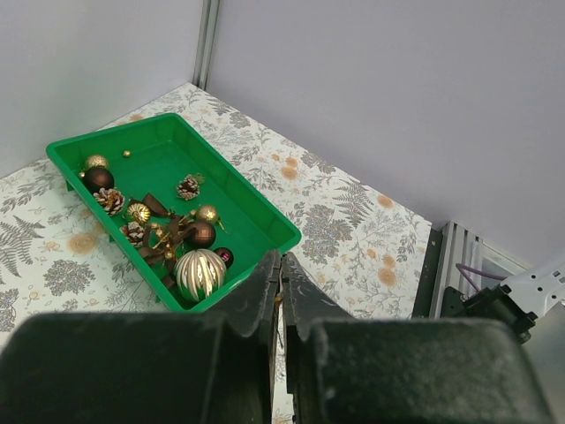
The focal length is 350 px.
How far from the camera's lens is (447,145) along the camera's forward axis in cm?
74.2

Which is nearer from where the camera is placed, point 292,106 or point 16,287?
point 16,287

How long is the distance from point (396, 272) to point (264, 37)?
588mm

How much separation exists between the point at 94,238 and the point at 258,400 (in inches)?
21.71

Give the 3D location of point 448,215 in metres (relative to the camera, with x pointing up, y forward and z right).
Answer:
(0.000, 0.840, 0.403)

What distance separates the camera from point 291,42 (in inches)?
29.68

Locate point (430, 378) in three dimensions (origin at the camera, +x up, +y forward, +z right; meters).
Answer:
(-0.014, 0.030, 0.013)

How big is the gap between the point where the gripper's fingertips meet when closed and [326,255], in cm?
51.5

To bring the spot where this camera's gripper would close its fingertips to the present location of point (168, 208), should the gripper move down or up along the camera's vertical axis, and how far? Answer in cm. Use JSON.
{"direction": "up", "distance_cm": 3.2}

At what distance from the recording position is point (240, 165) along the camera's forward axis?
2.439 ft

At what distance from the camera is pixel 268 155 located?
0.794 meters

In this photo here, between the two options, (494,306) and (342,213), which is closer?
(494,306)

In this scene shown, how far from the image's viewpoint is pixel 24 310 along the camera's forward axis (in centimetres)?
43.8

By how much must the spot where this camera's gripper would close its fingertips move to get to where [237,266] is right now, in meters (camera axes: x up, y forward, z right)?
(-0.066, 0.425, -0.076)

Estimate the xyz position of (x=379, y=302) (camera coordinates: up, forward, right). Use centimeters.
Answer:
(-15.8, 62.1, 17.2)

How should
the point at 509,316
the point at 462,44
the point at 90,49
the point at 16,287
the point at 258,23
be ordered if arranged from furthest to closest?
the point at 258,23, the point at 462,44, the point at 90,49, the point at 509,316, the point at 16,287

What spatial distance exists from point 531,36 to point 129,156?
2.439 ft

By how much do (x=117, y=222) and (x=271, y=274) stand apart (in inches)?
20.35

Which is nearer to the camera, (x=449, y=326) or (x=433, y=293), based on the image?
(x=449, y=326)

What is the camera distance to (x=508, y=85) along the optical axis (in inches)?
24.73

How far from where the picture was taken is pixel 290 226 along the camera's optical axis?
590 mm

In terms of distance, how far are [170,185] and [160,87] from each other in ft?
0.976

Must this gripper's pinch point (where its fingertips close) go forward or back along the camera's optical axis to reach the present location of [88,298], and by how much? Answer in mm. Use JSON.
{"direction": "forward", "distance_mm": 323}

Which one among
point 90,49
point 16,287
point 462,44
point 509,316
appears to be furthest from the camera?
point 462,44

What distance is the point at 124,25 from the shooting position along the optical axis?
1.976ft

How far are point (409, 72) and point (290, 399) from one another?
29.35 inches

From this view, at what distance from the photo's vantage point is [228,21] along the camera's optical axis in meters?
0.787
